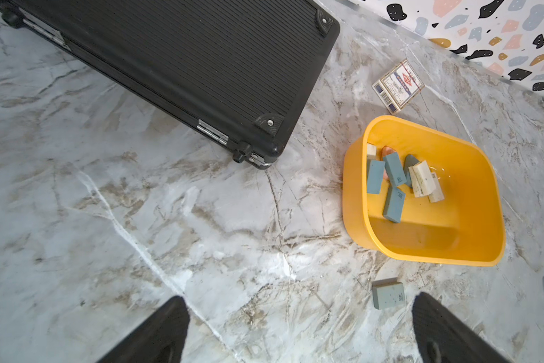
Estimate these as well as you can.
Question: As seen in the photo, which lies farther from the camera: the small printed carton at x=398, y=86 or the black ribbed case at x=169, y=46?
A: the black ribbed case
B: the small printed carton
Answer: B

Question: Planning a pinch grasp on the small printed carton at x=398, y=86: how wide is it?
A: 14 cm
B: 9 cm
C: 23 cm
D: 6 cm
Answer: D

